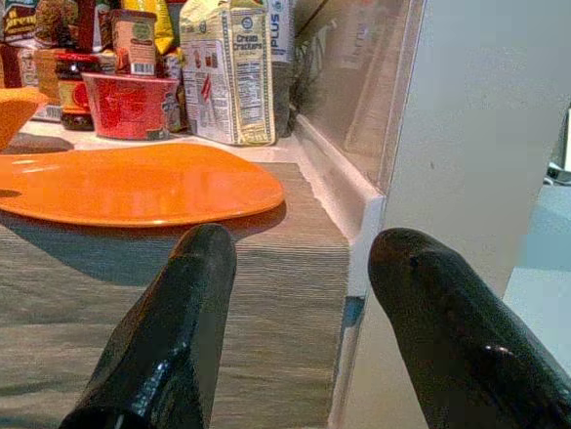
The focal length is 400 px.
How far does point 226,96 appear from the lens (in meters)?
0.539

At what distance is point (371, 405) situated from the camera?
30.3 cm

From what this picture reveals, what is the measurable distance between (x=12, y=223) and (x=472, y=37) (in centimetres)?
28.6

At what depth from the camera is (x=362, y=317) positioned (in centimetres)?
27.3

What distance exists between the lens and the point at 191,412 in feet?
0.205

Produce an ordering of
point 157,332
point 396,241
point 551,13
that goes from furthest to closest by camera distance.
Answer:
point 551,13
point 396,241
point 157,332

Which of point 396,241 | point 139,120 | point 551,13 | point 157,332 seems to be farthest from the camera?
point 139,120

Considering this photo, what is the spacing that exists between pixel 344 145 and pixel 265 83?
0.260m

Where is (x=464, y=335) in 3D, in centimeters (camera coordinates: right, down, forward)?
(2.9, 2.0, 6.5)

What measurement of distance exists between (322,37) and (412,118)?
316mm

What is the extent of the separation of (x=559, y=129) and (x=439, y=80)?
8.0cm

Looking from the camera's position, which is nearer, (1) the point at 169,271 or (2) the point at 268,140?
(1) the point at 169,271

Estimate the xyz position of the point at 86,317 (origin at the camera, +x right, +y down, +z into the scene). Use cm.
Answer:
(-13.2, 6.8, 25.7)

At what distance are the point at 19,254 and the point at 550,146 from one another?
32.7 centimetres

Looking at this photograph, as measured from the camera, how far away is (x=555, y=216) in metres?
0.645

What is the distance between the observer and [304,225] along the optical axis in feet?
0.904

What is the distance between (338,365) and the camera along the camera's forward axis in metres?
0.289

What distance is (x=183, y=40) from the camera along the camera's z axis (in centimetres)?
57.2

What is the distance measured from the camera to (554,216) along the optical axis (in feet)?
2.117

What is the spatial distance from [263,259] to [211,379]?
0.576 feet

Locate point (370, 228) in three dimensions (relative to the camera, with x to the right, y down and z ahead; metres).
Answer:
(0.053, 0.009, 0.249)

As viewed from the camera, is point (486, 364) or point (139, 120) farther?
point (139, 120)

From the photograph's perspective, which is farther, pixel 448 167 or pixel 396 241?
pixel 448 167
